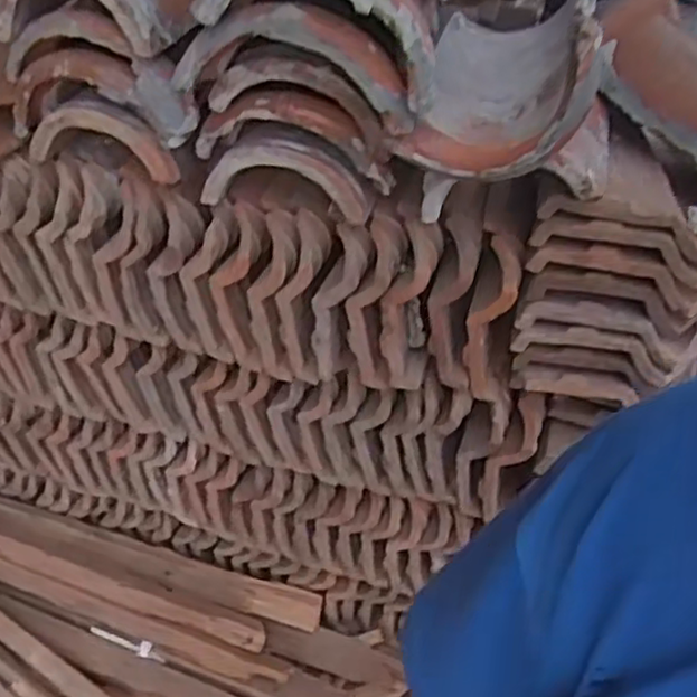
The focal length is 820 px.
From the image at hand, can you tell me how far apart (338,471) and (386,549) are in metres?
0.154

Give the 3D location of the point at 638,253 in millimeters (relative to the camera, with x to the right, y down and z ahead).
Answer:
(316, -104, 899)

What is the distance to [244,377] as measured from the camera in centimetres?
112.2

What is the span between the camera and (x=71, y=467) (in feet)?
4.698

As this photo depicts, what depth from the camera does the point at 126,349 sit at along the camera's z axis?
1161 millimetres

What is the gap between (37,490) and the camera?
5.100 ft

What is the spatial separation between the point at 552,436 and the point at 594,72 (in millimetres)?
532

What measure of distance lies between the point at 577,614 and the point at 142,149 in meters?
0.784

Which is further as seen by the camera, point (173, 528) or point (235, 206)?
point (173, 528)

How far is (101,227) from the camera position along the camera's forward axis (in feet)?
3.291

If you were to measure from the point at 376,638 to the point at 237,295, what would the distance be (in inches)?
31.17

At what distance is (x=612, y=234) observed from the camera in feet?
2.927

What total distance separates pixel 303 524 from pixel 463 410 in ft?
1.239

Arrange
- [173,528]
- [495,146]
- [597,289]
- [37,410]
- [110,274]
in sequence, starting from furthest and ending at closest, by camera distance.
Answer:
1. [173,528]
2. [37,410]
3. [110,274]
4. [597,289]
5. [495,146]

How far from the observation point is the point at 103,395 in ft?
4.113

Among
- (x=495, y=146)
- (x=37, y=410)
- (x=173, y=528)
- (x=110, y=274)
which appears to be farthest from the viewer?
(x=173, y=528)

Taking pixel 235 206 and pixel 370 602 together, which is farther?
pixel 370 602

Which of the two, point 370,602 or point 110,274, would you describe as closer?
point 110,274

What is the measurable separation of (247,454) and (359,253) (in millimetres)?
433

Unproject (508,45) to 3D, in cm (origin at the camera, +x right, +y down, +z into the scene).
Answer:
(19.3, -36.6, 99.4)

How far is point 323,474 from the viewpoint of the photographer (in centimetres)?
123.9

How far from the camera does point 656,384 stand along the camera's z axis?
3.275 ft

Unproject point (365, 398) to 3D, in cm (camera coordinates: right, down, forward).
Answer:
(2.3, 6.8, 111.0)
